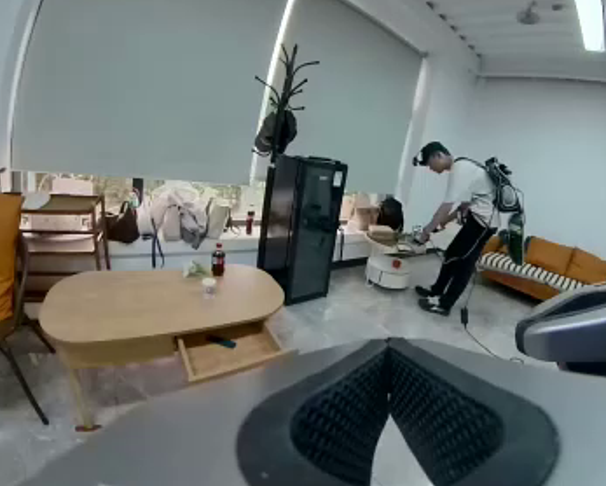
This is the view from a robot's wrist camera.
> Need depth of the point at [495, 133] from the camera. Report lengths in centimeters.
255.4 centimeters
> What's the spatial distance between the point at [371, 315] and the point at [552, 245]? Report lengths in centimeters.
216.3 centimeters
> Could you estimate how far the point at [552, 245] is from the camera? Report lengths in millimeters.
2012 millimeters
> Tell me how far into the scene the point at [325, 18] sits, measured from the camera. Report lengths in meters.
1.798 meters
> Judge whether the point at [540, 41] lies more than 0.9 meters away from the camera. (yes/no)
yes
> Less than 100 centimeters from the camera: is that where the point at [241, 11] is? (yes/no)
no
